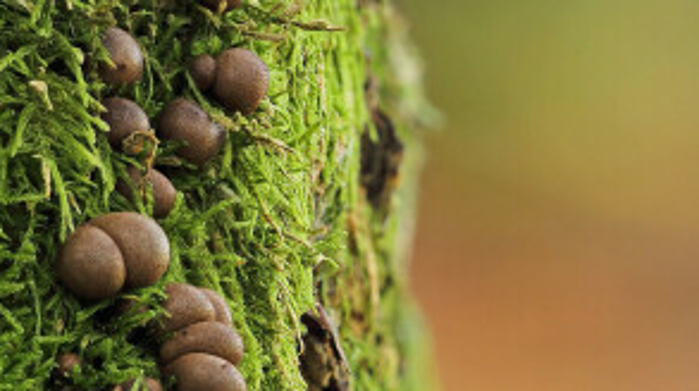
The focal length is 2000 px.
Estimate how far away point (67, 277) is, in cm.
24.0
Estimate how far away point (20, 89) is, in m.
0.244
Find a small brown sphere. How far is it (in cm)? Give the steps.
Location: (203, 342)
Opposite edges: (161, 346), (242, 342)
Span in the image = √((242 − 161)² + (346 − 342)²) = 81 px
Actual span ≈ 1.0 cm
Distance from the camera = focal length × actual span ÷ span in the image = 2000 × 1.0 ÷ 81 = 24.7 cm
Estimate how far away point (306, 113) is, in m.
0.290
